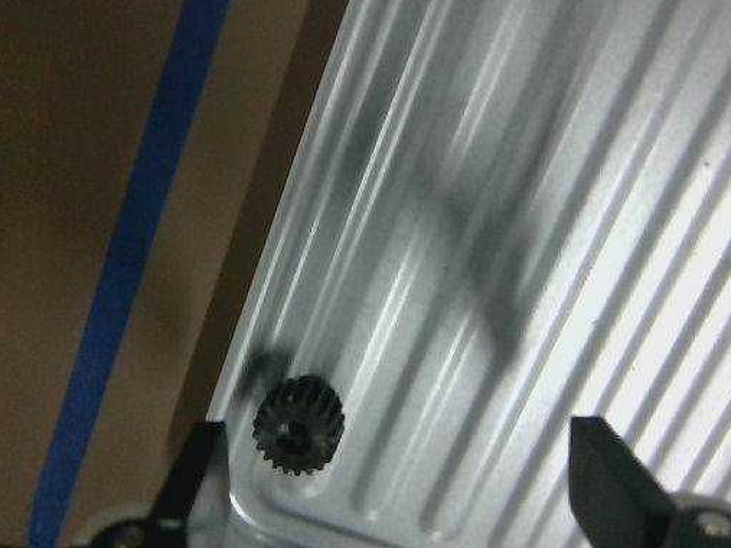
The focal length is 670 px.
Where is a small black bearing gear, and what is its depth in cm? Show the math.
Location: (300, 417)
Edge pixels: (278, 468), (322, 380)
Apparent span = √((322 − 278)² + (468 − 380)²) = 98 px
Real span ≈ 2.3 cm
Distance from the camera = focal length × real span ÷ apparent span = 670 × 2.3 ÷ 98 = 15.7 cm
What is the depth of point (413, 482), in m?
0.178
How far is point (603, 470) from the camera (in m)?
0.128
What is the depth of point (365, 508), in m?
0.180
